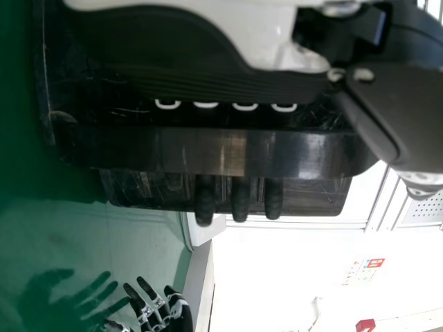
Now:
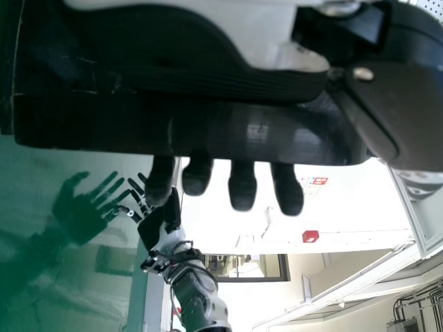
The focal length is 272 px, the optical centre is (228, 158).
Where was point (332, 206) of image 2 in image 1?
[389, 289]
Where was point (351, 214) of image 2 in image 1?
[410, 295]
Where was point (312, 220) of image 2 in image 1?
[366, 308]
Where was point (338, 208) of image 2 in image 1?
[396, 291]
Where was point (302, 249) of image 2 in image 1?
out of view
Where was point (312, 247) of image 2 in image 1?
out of view
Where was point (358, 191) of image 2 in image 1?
[419, 269]
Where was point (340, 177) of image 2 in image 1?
[398, 256]
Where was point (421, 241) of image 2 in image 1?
out of view
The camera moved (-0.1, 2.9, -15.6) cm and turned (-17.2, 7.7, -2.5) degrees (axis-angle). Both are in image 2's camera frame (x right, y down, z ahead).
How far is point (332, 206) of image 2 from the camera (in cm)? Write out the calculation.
In image 1: (389, 289)
Lens distortion: too large to triangulate
Estimated depth ≈ 141.5 cm
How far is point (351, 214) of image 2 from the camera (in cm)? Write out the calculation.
In image 1: (410, 295)
Lens distortion: too large to triangulate
Estimated depth ≈ 147.7 cm
